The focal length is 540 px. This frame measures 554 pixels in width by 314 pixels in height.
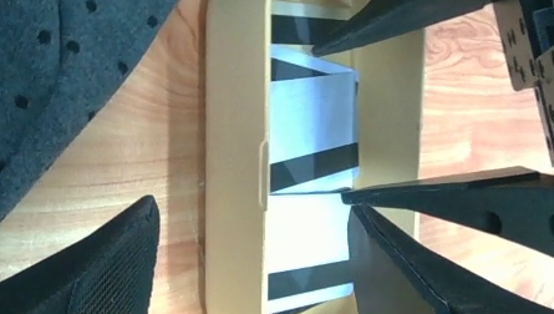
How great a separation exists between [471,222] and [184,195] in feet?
0.361

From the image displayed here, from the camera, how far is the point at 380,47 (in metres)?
0.267

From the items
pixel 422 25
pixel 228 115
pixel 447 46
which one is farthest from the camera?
pixel 447 46

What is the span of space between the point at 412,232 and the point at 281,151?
0.079 m

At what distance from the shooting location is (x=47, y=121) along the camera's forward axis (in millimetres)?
157

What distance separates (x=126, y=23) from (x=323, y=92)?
106 mm

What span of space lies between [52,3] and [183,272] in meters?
0.119

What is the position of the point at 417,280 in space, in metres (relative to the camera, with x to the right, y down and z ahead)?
(0.024, 0.021, 0.092)

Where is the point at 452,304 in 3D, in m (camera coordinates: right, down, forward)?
(0.026, 0.022, 0.081)

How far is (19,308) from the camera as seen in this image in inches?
2.95

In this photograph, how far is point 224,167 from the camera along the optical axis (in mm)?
207

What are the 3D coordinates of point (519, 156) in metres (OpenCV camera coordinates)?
(0.199, -0.001, 0.447)

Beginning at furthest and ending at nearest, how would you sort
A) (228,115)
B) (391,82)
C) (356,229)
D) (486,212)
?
(391,82), (228,115), (486,212), (356,229)

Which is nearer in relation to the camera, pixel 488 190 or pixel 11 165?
pixel 11 165

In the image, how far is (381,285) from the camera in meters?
0.111

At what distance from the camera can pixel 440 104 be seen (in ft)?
1.162

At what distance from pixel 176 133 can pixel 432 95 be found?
0.194 meters

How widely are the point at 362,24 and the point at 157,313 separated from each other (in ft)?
0.466

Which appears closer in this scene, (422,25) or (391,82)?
(422,25)

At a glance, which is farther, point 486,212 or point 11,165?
point 486,212

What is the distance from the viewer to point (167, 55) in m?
0.209

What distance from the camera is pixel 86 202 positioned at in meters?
0.191

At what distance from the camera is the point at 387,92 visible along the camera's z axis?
0.876ft
